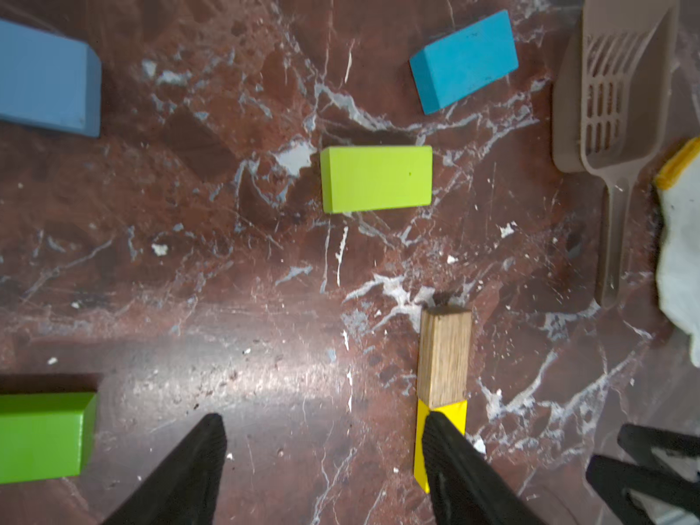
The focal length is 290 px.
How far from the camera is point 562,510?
12.36 inches

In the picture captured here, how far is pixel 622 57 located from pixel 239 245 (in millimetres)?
294

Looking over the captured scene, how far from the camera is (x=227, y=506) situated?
0.541 feet

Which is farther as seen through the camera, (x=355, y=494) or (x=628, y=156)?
(x=628, y=156)

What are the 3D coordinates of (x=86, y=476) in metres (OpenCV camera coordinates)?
(-0.129, 0.098, 0.132)

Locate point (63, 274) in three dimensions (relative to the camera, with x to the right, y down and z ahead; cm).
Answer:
(-12.5, 0.5, 11.6)

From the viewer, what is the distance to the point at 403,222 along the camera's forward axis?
184 millimetres

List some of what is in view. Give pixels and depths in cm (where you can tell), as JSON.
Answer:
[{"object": "lime block", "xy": [375, 177], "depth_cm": 15.6}, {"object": "white glove", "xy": [697, 227]}, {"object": "teal block", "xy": [464, 61], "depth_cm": 16.8}]

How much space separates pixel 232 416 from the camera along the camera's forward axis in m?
0.16

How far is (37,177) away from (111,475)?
0.14 m

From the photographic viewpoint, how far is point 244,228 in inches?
5.72

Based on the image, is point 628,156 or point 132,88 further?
point 628,156

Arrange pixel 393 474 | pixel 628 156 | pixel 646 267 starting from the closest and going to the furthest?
pixel 393 474, pixel 628 156, pixel 646 267

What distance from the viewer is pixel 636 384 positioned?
33.2 cm

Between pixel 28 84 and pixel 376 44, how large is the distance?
152 millimetres

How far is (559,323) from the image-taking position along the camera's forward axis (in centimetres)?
26.2

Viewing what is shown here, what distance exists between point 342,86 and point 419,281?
11.7 cm

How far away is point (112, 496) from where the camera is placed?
138 millimetres
